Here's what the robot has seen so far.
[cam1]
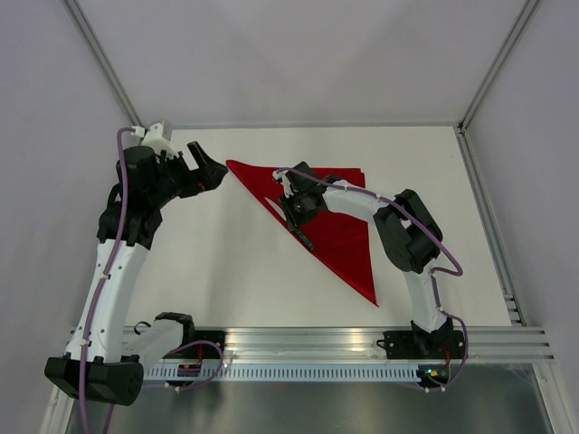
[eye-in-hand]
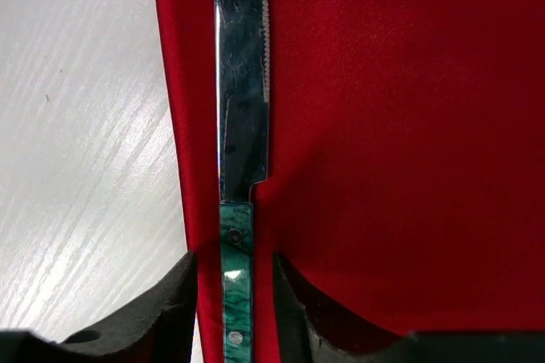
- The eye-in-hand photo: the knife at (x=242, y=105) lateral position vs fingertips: 0.004 metres to the right
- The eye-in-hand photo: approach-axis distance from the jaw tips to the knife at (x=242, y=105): 0.025 metres
